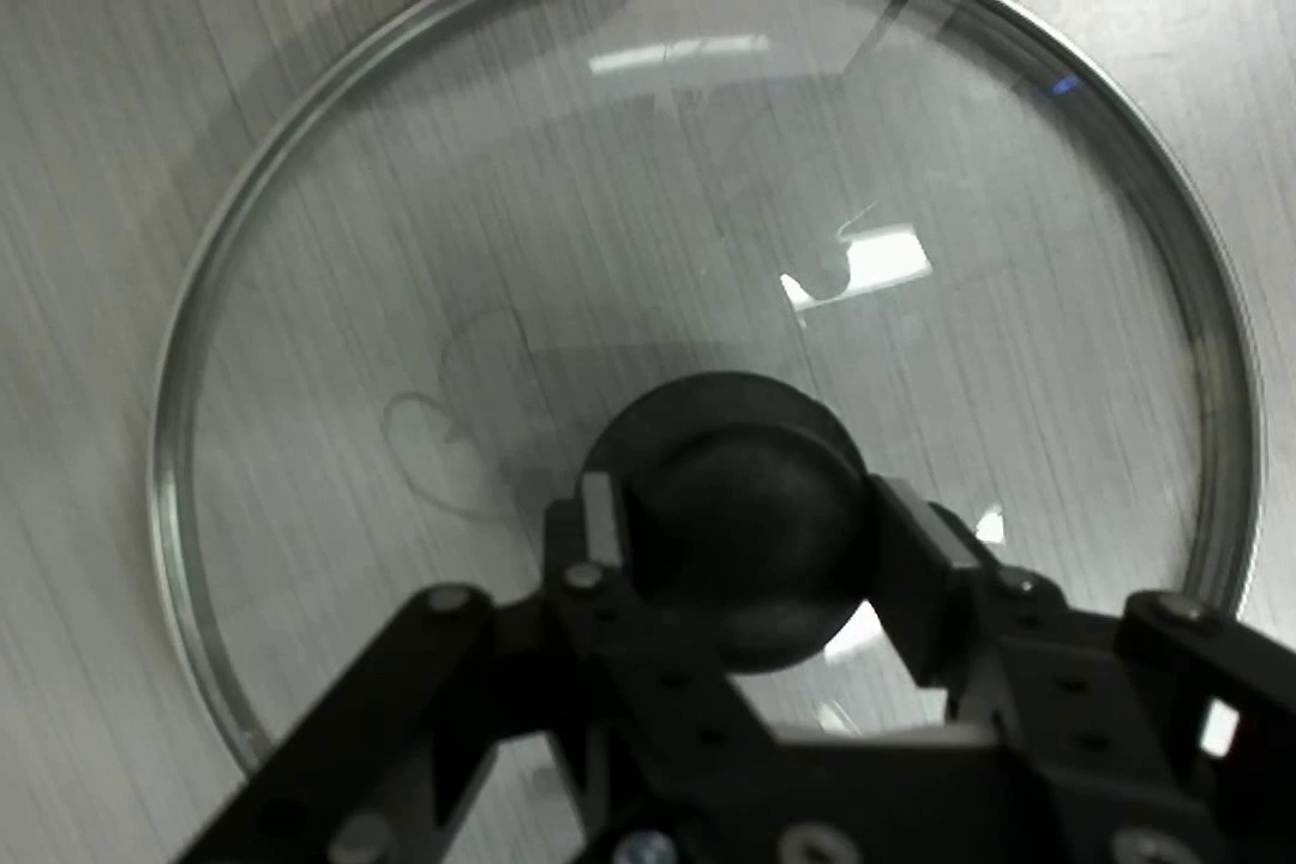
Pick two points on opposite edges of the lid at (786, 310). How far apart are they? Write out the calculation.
Physical size ≈ 24.3 cm
Opposite edges: (157, 414), (1212, 241)
Size in pixels = √((1212 - 157)² + (414 - 241)²) = 1069 px
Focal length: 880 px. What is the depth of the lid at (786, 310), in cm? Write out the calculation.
Distance from the camera = focal length · physical size / size in pixels = 880 · 24.3 / 1069 = 20.0 cm
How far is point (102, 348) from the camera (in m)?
0.208
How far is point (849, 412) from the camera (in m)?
0.204
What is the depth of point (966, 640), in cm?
12.8
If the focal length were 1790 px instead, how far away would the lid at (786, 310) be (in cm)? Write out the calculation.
Distance from the camera = focal length · physical size / size in pixels = 1790 · 24.3 / 1069 = 40.7 cm
